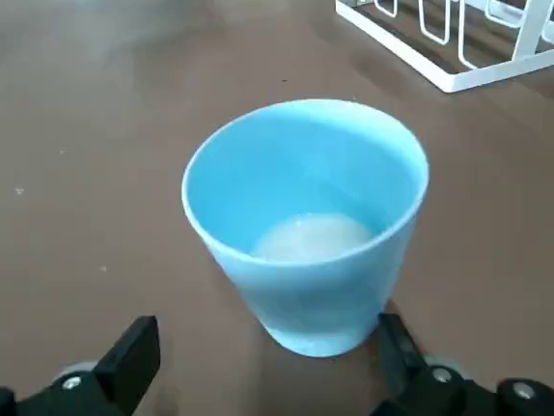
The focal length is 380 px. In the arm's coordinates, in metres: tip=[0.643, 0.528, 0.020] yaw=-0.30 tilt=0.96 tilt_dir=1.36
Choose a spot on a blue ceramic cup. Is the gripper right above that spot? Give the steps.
Blue ceramic cup: at (307, 228)
Going straight down, the gripper lands at: (275, 327)
Offset right in the image ~ 0.018 m
Offset up in the image ~ 0.038 m
Image right, in the arm's axes = (cos(yaw), sin(yaw)) = (cos(-0.30), sin(-0.30)) = (0.955, -0.296)
Image up, in the arm's axes = (-sin(yaw), cos(yaw)) = (0.296, 0.955)
Move = offset right * image right + offset up * image up = 0.018 * (0.955, -0.296) + 0.038 * (0.296, 0.955) = (0.028, 0.031) m
New position = tip + move = (0.643, 0.528) + (0.028, 0.031) = (0.671, 0.559) m
Length of the move = sqrt(0.028**2 + 0.031**2) = 0.042 m
Lined up (within 0.02 m)? 0.042 >= 0.02, so no
